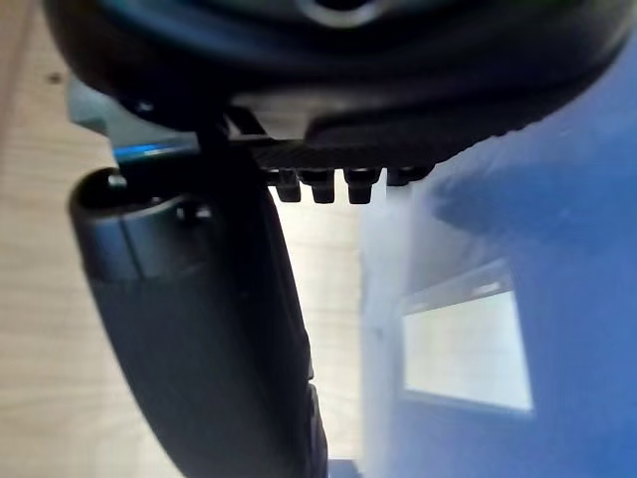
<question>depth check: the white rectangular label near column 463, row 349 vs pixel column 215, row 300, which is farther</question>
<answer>The white rectangular label near column 463, row 349 is further.</answer>
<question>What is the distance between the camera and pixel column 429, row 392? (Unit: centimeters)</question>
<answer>18.6 cm, roughly.</answer>
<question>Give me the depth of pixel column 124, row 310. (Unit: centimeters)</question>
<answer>Depth: 4.9 cm.</answer>
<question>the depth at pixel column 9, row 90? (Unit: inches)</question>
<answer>10.5 in.</answer>
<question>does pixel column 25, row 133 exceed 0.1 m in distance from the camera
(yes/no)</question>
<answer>yes</answer>
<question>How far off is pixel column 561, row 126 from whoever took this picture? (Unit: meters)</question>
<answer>That's 0.116 m.</answer>
